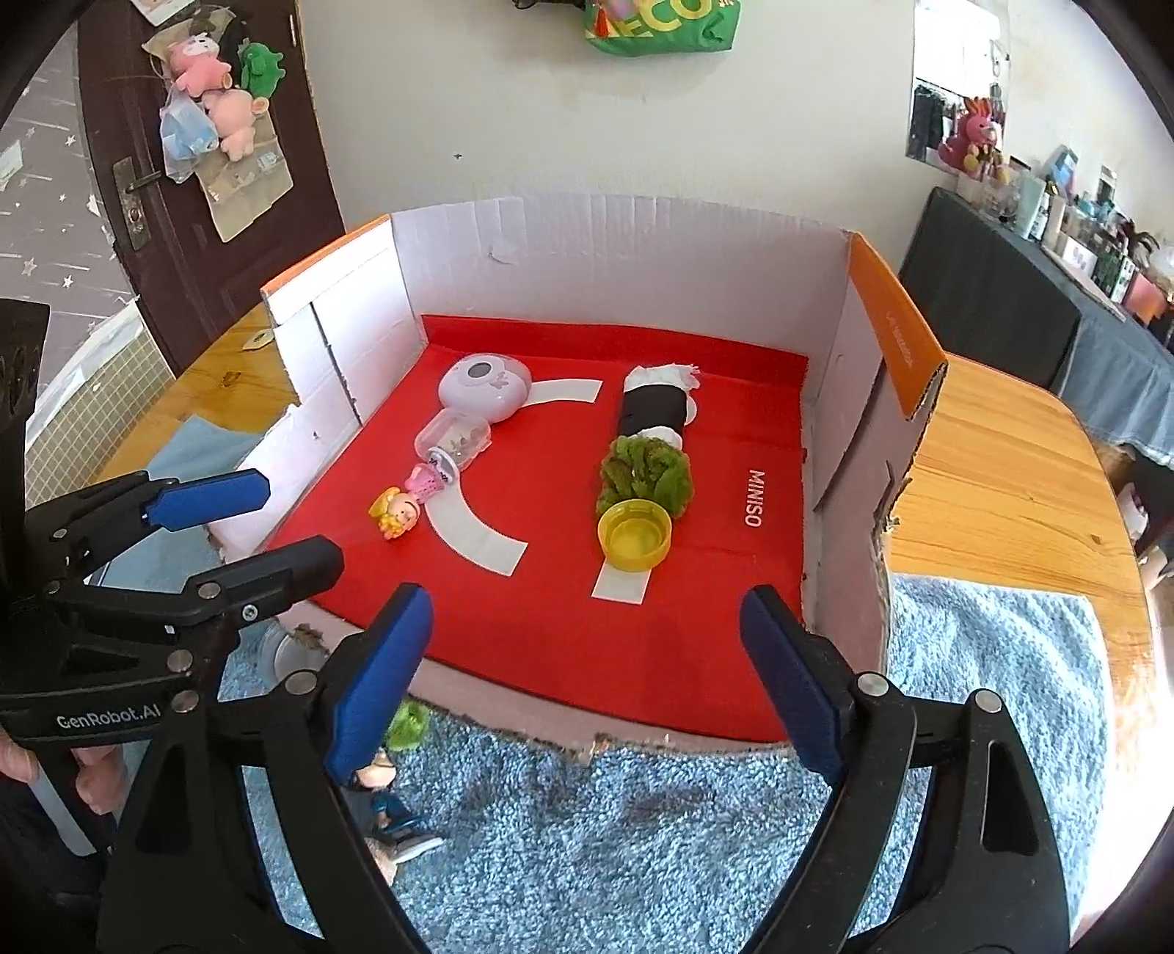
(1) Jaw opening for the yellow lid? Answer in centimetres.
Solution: 3.0cm
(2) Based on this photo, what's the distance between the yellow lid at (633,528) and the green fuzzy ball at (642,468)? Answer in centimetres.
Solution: 2.6cm
